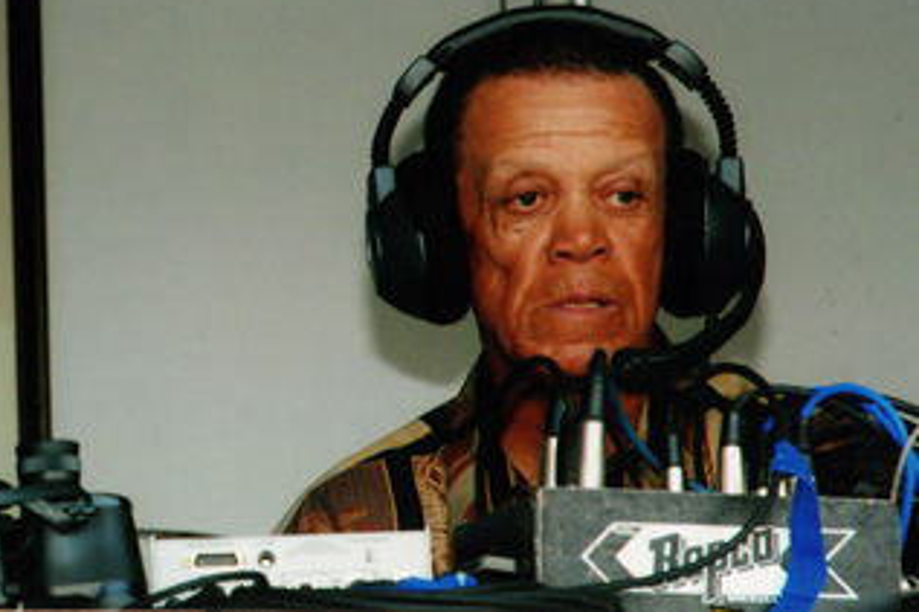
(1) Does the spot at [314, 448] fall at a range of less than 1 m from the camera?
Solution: nope
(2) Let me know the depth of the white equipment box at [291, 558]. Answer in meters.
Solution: 1.78 m
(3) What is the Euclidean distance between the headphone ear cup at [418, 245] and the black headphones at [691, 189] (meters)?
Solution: 0.19 m
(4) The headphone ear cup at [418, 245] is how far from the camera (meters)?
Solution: 2.18 m
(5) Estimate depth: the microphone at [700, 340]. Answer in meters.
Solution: 2.05 m
